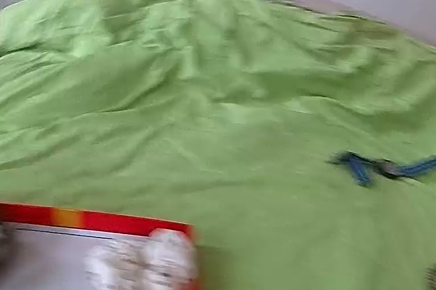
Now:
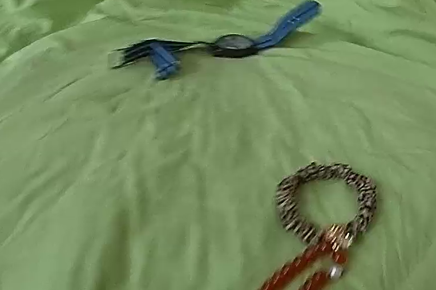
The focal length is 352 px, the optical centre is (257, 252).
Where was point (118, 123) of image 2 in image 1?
[349, 210]
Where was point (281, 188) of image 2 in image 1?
[427, 272]
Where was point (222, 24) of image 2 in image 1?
[380, 148]
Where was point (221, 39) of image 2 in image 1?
[384, 163]
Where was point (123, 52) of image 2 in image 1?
[336, 155]
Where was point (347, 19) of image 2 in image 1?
out of view
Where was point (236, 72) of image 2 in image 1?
[395, 192]
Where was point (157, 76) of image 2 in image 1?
[357, 181]
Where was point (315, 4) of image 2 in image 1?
out of view
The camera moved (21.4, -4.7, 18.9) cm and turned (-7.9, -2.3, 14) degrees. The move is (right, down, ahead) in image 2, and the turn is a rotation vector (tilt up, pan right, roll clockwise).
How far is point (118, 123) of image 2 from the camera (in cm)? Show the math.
Same point in image 1: (349, 210)
Lens distortion: too large to triangulate
Depth ~ 23.4 cm
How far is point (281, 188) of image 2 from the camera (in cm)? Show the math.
Same point in image 1: (427, 272)
Lens distortion: too large to triangulate
Depth ~ 20.4 cm
